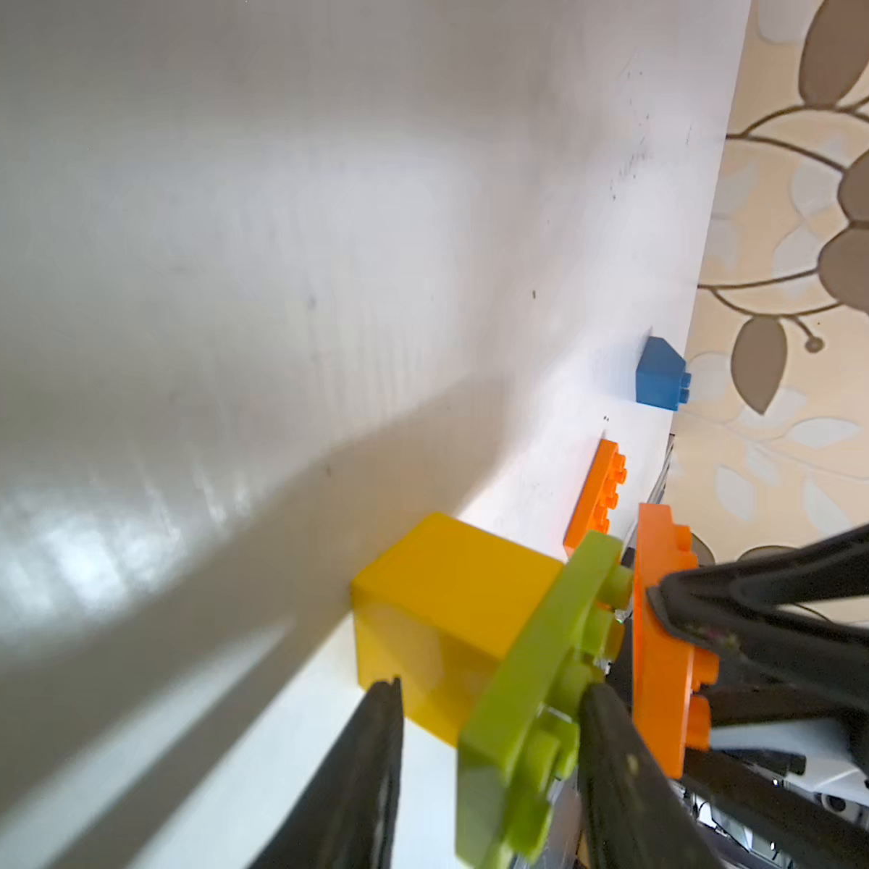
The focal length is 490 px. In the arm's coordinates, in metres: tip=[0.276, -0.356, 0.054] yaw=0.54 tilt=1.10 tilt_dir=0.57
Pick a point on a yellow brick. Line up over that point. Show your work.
Yellow brick: pixel (452, 589)
Going straight down, the gripper lands at: (450, 687)
Error right in the image ≈ 0.010 m
Error up in the image ≈ 0.014 m
Image right, in the arm's axes = (cos(yaw), sin(yaw)) = (cos(0.54), sin(0.54)) = (0.858, 0.514)
Image up, in the arm's axes = (-sin(yaw), cos(yaw)) = (-0.514, 0.858)
Move = error right * image right + error up * image up = 0.010 * (0.858, 0.514) + 0.014 * (-0.514, 0.858) = (0.001, 0.017) m
Goal = tip + move = (0.276, -0.356) + (0.001, 0.017) = (0.277, -0.339) m
Length of the move = sqrt(0.001^2 + 0.017^2) = 0.017 m
Lined up already (within 0.02 m)? 0.017 < 0.02, so yes
